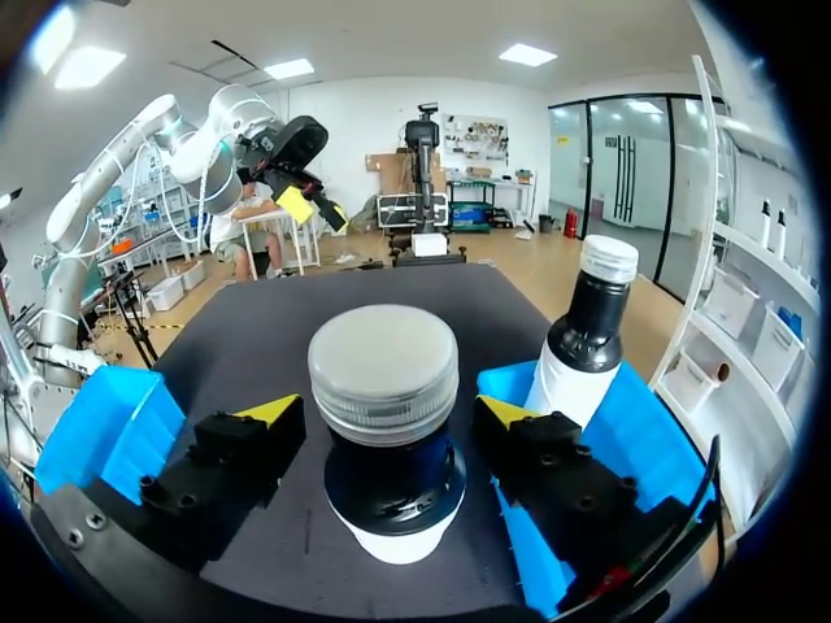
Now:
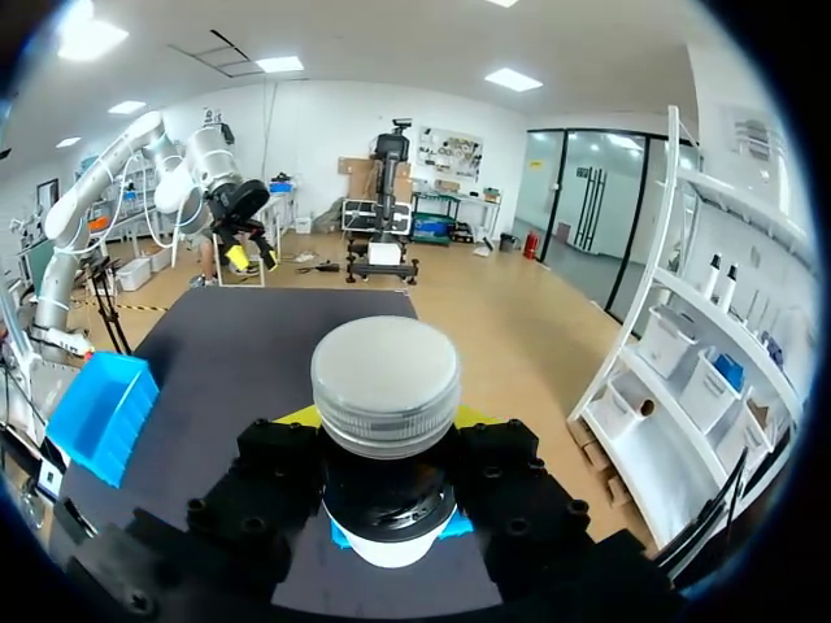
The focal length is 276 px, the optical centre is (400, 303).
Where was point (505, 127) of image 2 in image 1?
[526, 107]
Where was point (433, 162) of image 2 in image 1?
[461, 150]
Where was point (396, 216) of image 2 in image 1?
[434, 206]
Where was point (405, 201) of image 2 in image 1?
[440, 191]
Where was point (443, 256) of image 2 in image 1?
[486, 243]
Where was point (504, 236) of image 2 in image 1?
[543, 218]
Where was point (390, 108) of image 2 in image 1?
[409, 99]
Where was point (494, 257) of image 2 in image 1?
[536, 239]
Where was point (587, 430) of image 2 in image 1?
[664, 404]
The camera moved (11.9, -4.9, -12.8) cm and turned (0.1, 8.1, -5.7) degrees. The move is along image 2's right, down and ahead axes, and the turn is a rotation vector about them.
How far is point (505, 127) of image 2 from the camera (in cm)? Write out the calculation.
In image 1: (526, 107)
Lens distortion: too large to triangulate
Estimated depth ≈ 374.0 cm
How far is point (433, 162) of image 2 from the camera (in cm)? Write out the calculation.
In image 1: (461, 150)
Lens distortion: too large to triangulate
Estimated depth ≈ 396.4 cm
